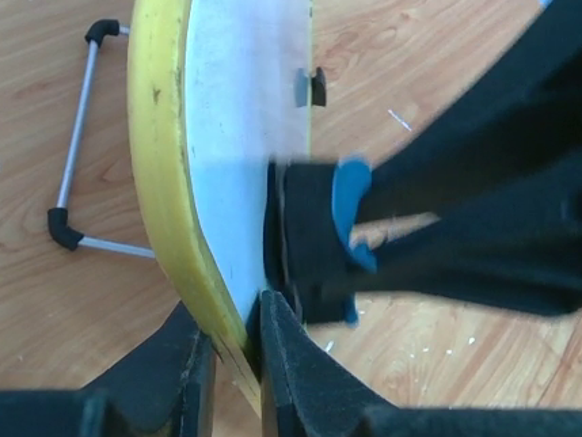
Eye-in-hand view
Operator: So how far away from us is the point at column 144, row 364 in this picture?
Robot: 8.9 cm
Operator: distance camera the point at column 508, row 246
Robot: 15.4 cm
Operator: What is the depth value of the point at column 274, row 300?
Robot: 12.8 cm
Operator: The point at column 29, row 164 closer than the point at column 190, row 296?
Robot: nope
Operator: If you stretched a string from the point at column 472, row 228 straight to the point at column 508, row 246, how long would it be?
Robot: 1.0 cm
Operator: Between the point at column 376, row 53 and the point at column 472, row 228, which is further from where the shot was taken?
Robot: the point at column 376, row 53
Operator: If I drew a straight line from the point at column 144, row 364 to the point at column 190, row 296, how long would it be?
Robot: 1.5 cm
